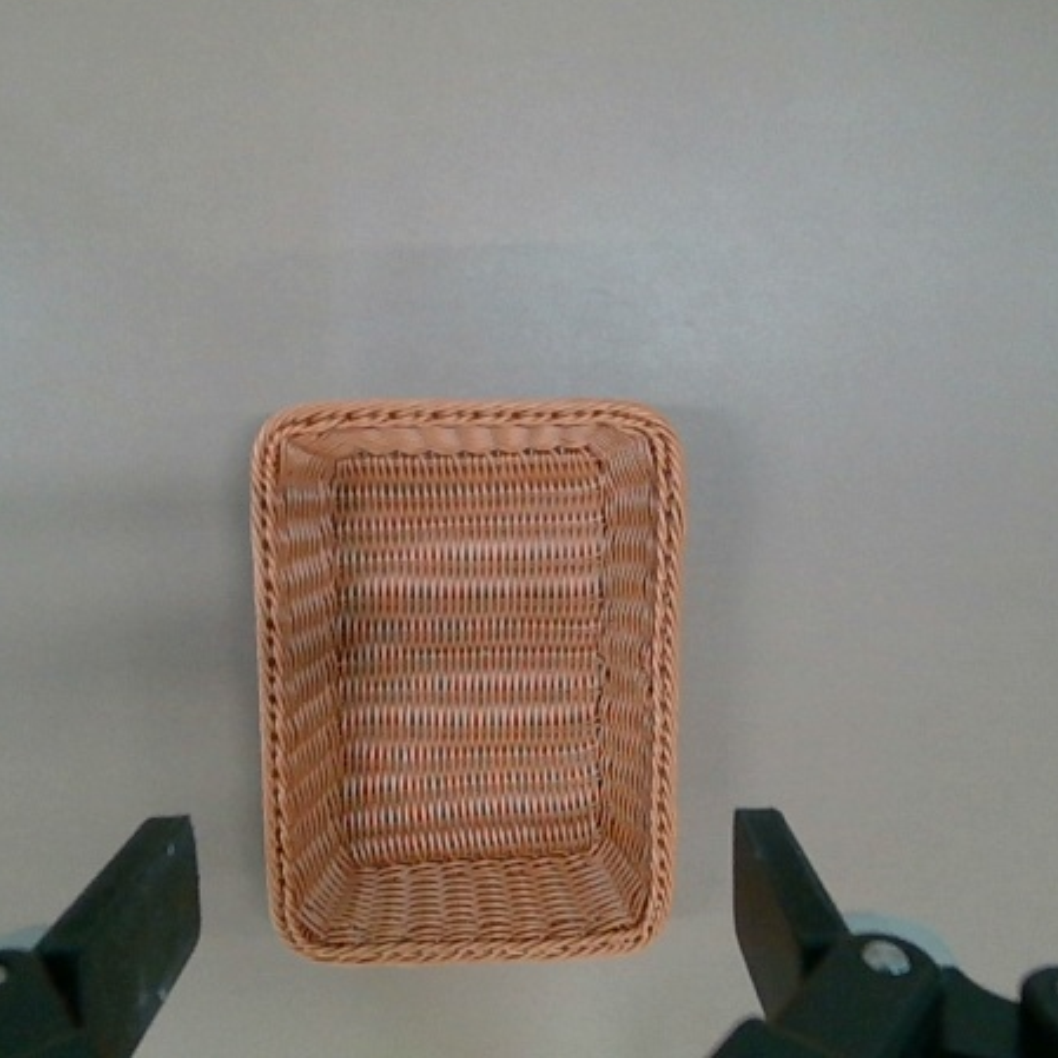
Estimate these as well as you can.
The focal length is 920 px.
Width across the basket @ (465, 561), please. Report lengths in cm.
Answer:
Approx. 24.1 cm.
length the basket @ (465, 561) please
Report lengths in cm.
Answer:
Approx. 33.7 cm.
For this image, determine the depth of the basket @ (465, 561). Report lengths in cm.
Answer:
Approx. 57.6 cm.
